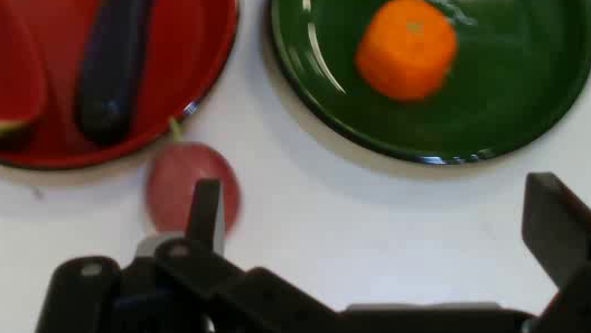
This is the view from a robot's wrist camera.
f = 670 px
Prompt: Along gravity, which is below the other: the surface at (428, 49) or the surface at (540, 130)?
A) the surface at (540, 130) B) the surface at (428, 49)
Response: A

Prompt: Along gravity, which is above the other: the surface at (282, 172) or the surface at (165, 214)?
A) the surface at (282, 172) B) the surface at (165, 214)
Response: B

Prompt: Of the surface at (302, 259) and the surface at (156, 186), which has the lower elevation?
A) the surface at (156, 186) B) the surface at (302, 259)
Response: B

